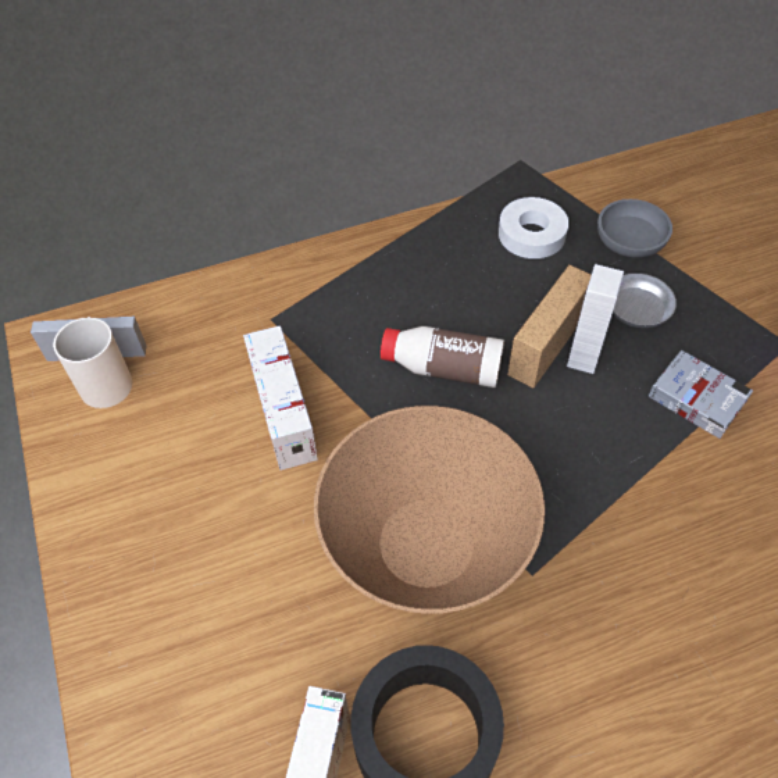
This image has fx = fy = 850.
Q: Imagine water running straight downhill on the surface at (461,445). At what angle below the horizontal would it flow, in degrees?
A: 59
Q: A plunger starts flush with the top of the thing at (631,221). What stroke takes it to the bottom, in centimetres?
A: 1.6
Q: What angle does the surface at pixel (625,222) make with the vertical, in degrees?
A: 88
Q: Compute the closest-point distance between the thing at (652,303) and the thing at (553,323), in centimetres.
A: 2.0
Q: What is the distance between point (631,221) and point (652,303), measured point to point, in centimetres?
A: 11.3
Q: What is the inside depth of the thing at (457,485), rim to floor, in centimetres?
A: 7.3
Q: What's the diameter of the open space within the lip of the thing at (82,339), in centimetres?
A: 4.7
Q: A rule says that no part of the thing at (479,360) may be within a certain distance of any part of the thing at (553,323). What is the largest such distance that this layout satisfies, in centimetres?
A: 0.9
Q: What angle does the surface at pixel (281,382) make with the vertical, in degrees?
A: 90
